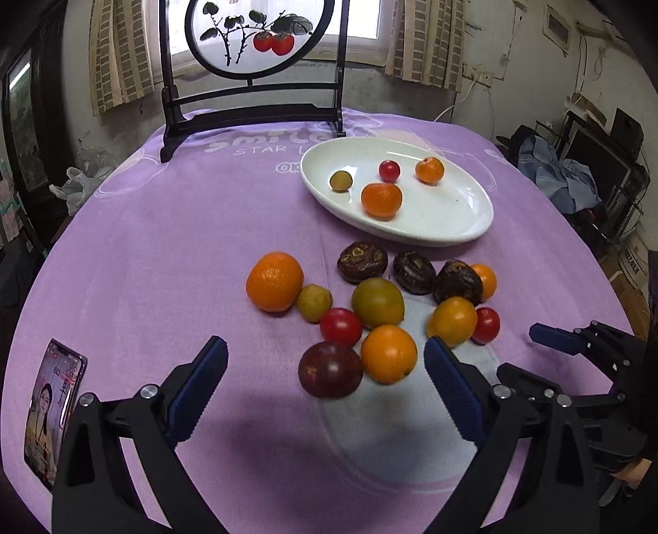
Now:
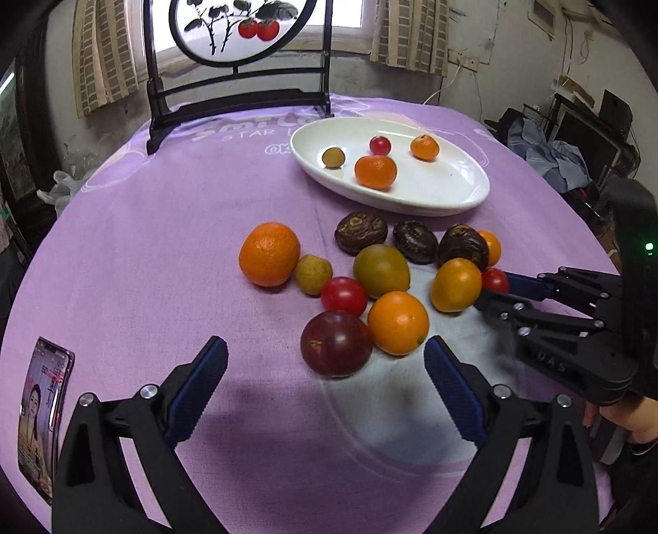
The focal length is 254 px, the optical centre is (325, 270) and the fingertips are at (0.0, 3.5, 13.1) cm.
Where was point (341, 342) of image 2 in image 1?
[334, 371]
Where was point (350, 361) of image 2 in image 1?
[341, 387]
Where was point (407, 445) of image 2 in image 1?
[388, 464]
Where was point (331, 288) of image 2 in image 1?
[330, 318]
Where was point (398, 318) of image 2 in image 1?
[388, 351]
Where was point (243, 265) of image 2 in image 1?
[249, 292]
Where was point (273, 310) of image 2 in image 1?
[275, 333]
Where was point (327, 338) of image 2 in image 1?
[321, 367]
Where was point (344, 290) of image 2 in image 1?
[341, 321]
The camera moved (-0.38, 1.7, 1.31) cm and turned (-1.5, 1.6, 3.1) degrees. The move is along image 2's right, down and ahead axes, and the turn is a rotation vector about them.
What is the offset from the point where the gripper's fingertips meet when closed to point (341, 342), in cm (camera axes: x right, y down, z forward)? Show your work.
Match in image 1: (334, 371)
Lens distortion: too large to triangulate
Estimated depth ≈ 12.4 cm
Right of the camera = (x - centre x) * depth / focal length = (341 - 325) * 12.4 / 254 = 0.8 cm
Down from the camera = (y - centre y) * depth / focal length = (342 - 270) * 12.4 / 254 = 3.5 cm
Offset = (right, down, depth) - fingertips = (0.8, 3.5, 12.4) - (0.0, 3.5, 13.1) = (0.8, 0.0, -0.7) cm
Between the fingers? yes
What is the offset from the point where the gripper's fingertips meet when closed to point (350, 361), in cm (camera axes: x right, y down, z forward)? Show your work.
Match in image 1: (341, 387)
Lens distortion: too large to triangulate
Estimated depth ≈ 12.4 cm
Right of the camera ≈ 1.3 cm
Down from the camera ≈ 4.7 cm
Offset = (right, down, depth) - fingertips = (1.3, 4.7, 12.4) - (0.0, 3.5, 13.1) = (1.3, 1.2, -0.7) cm
Between the fingers? yes
